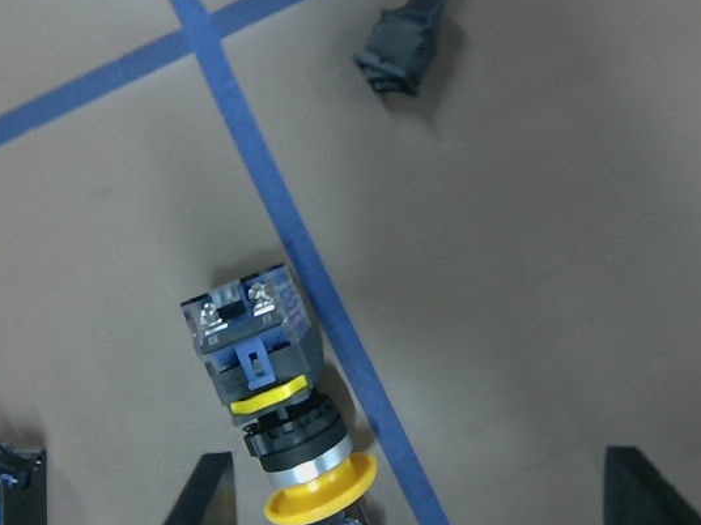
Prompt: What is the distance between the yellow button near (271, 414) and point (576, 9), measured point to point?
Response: 17.3cm

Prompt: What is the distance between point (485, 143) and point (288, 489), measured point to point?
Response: 13.4cm

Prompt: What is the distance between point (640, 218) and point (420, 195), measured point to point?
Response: 7.8cm

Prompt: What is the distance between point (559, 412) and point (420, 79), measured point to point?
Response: 12.6cm

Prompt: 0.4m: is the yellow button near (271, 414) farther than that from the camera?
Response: no

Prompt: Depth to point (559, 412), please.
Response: 21.5cm

